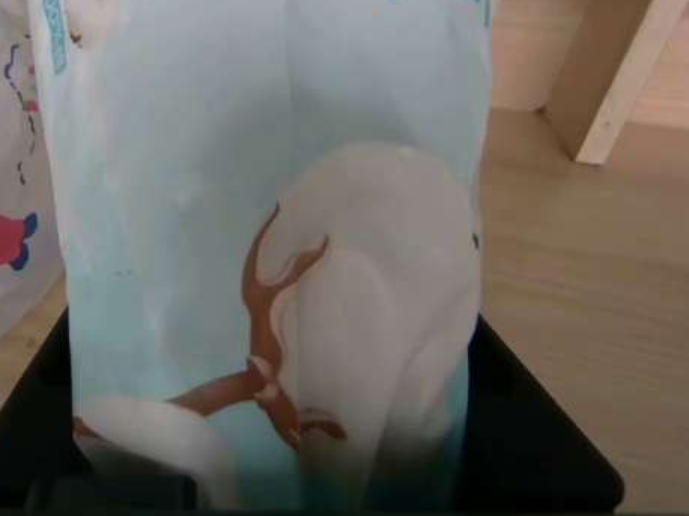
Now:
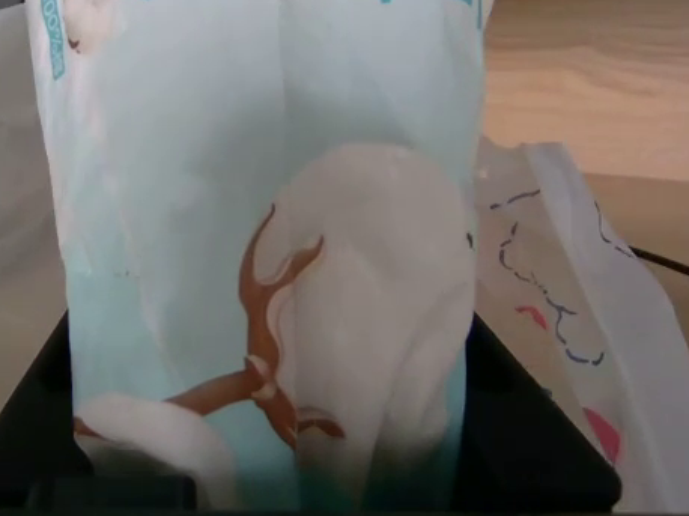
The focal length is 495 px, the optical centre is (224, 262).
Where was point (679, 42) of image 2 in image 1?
out of view
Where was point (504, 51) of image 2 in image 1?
out of view
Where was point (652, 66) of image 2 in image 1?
out of view
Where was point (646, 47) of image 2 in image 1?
out of view
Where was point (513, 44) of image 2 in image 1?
out of view
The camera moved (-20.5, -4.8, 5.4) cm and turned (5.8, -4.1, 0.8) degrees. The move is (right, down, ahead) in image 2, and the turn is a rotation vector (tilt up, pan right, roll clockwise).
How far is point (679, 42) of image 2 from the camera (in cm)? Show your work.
Match in image 1: out of view, so can't triangulate
Depth ≈ 36.3 cm
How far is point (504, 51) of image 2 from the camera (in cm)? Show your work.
Match in image 1: out of view, so can't triangulate
Depth ≈ 40.4 cm
